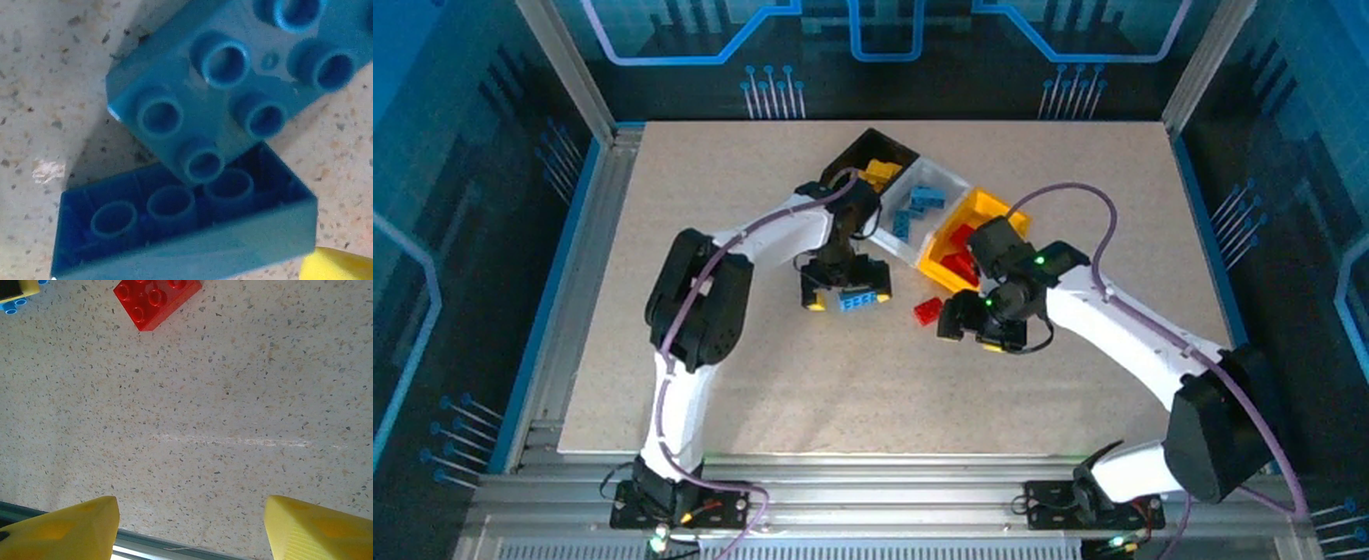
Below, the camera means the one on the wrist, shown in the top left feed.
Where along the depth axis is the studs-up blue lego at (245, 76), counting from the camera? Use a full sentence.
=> Judging by eye, the studs-up blue lego at (245, 76) is 6.1 cm from the camera.
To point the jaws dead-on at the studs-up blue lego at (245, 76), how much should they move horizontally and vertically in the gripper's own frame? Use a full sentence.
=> To face the studs-up blue lego at (245, 76) head-on, the hand should translate 1.9 cm to the right and 5.8 cm up.
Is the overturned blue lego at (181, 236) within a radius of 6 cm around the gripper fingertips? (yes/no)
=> Yes.
